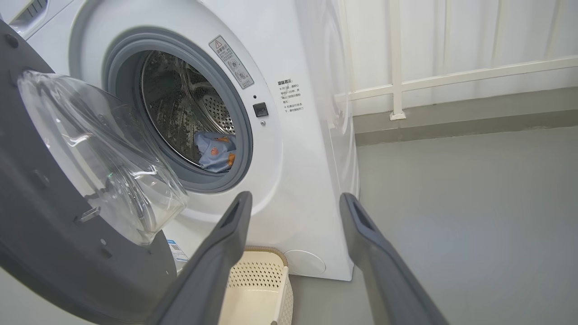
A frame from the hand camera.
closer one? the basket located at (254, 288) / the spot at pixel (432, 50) Of the basket located at (254, 288) and the spot at pixel (432, 50), the shallower in depth is the basket located at (254, 288).
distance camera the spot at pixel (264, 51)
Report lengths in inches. Measured from the camera, the spot at pixel (264, 51) is 11.2 inches away.
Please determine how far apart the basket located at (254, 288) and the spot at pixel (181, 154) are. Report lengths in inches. The basket located at (254, 288) and the spot at pixel (181, 154) sit about 15.4 inches from each other.
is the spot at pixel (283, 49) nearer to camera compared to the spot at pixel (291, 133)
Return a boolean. True
